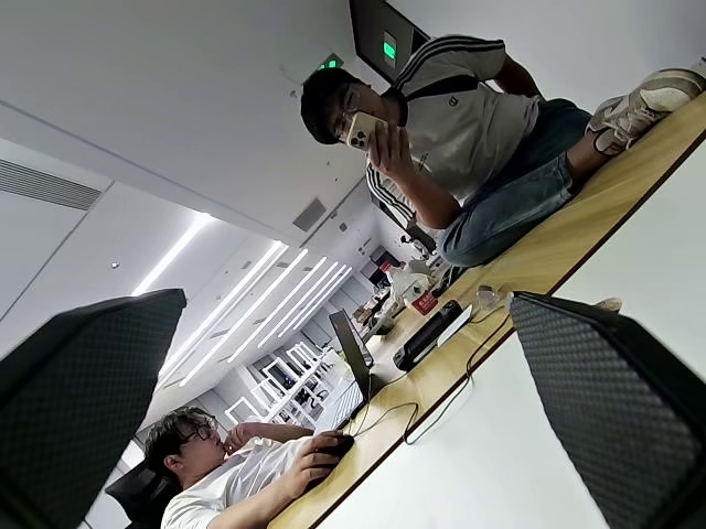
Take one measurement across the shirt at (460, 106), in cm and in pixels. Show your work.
True size ~ 40.9 cm
Opposite edges: (425, 44), (498, 172)
Size in pixels = sqrt((498 - 425)**2 + (172 - 44)**2) = 147 px
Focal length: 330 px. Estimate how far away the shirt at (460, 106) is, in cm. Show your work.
Distance = focal length * true size / size in pixels = 330 * 40.9 / 147 = 91.8 cm
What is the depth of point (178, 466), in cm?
101.4
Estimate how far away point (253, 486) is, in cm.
93.6
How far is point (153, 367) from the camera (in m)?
0.079
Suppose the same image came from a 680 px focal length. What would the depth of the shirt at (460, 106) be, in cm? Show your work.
Distance = focal length * true size / size in pixels = 680 * 40.9 / 147 = 189.2 cm
